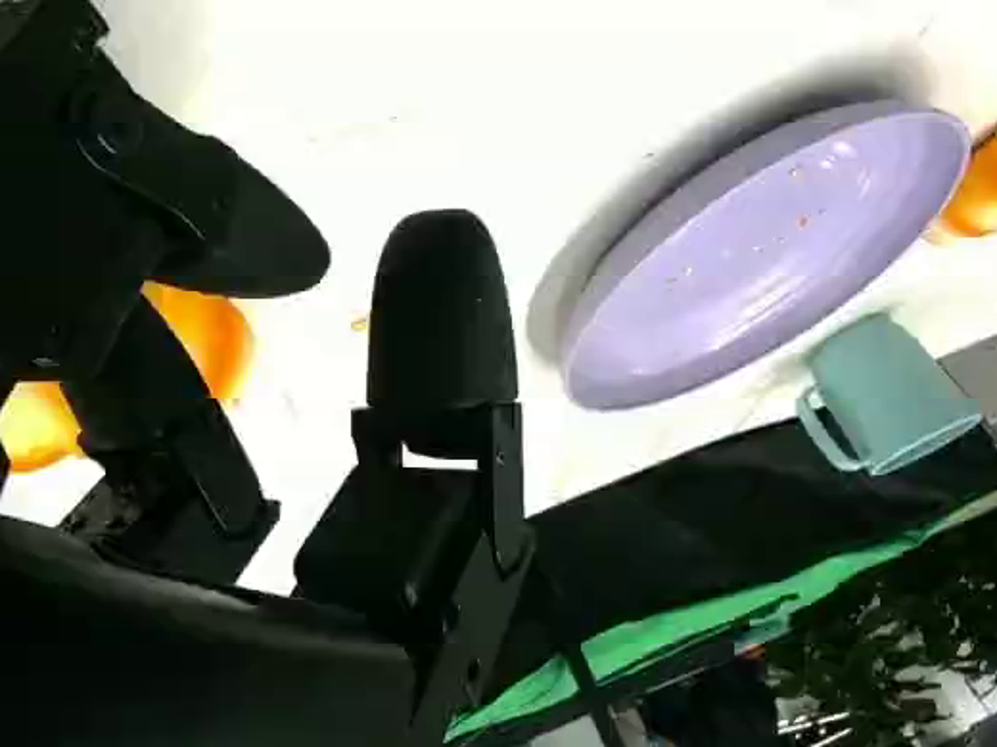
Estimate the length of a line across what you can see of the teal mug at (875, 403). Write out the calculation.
Physical size ≈ 9.1 cm
Edges: (821, 448), (931, 358)
Size in pixels = √((931 − 821)² + (448 − 358)²) = 142 px
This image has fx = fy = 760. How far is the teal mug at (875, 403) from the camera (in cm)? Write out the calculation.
Distance from the camera = focal length × physical size ÷ size in pixels = 760 × 9.1 ÷ 142 = 48.7 cm
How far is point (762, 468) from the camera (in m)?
1.032
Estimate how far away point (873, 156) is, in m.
0.314
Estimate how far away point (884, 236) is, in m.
0.366
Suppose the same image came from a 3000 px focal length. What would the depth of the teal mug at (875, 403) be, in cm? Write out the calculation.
Distance from the camera = focal length × physical size ÷ size in pixels = 3000 × 9.1 ÷ 142 = 192.3 cm
